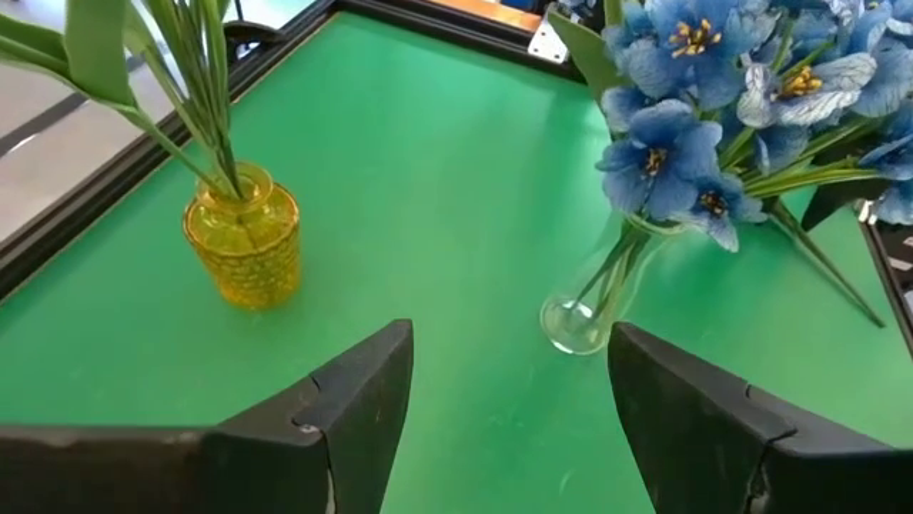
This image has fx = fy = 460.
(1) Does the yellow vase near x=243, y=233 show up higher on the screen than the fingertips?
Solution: Yes.
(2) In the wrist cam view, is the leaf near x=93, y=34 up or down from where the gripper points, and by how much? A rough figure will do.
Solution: Looks like 7cm up.
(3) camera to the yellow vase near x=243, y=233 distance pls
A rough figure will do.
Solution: Approximately 30cm.
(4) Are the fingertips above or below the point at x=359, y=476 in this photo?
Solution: The fingertips appear above the point at x=359, y=476 in the photo.
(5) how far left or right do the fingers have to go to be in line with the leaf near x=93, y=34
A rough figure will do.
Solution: 13cm left.
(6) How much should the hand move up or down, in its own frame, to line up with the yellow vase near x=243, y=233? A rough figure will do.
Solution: Move the gripper 3cm down.
